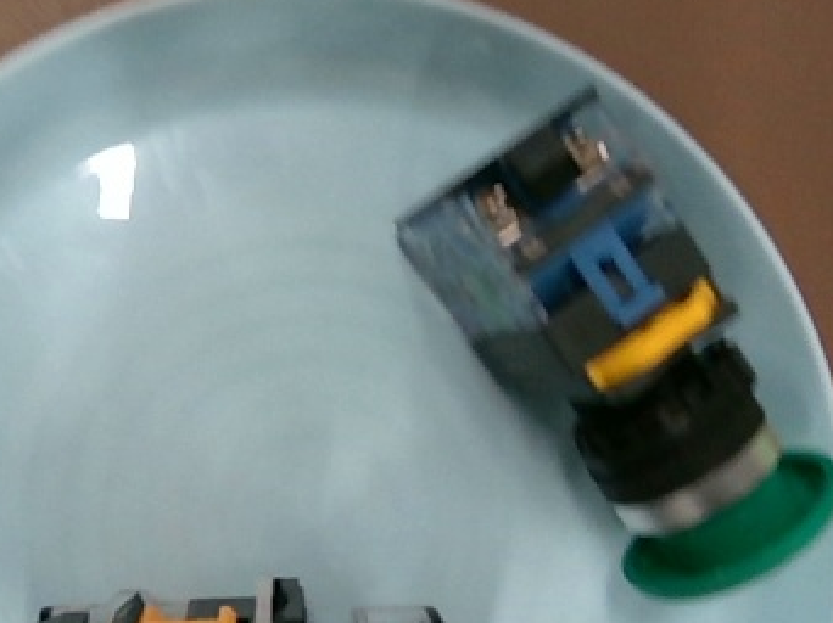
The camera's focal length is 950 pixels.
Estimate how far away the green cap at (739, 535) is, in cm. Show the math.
True size ~ 1.1 cm
Opposite edges: (724, 509), (762, 574)
Apparent size = sqrt((762 - 724)**2 + (574 - 509)**2) = 75 px
Depth = focal length * true size / apparent size = 950 * 1.1 / 75 = 13.9 cm
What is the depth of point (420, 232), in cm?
16.2
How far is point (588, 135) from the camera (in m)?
0.144
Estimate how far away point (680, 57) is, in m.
0.182
